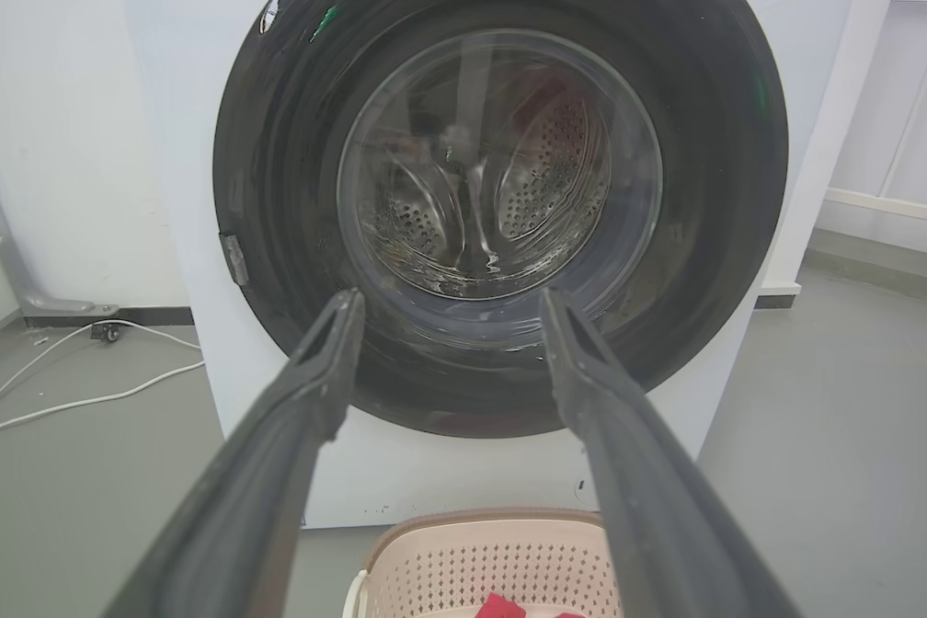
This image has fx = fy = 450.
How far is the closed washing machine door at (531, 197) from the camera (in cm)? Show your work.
Physical span ≈ 48.8 cm
Endpoints: (214, 197), (783, 197)
Span in pixels = 783 − 214 = 569 px
Distance from the camera = focal length × physical span / span in pixels = 450 × 48.8 / 569 = 38.6 cm
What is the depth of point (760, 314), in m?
1.21
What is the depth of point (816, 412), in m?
0.88
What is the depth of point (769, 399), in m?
0.92
